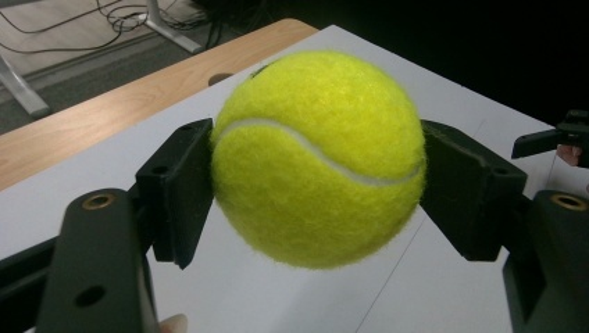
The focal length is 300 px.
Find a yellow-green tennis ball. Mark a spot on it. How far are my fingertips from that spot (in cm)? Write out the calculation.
Where the fingertips would meet: at (307, 153), depth ≈ 10.8 cm
Yellow-green tennis ball: at (317, 169), depth ≈ 7.9 cm
Ahead = object depth − fingertip depth = 7.9 − 10.8 = -2.9 cm
Right of the fingertips ≈ 0.1 cm
Down from the fingertips ≈ 0.6 cm
Straight-line distance = √(ahead² + right² + down²) = √((-2.9)² + 0.1² + 0.6²) = 3.0 cm
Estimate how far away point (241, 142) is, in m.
0.09
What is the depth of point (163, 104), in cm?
39.2
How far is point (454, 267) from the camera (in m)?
0.27
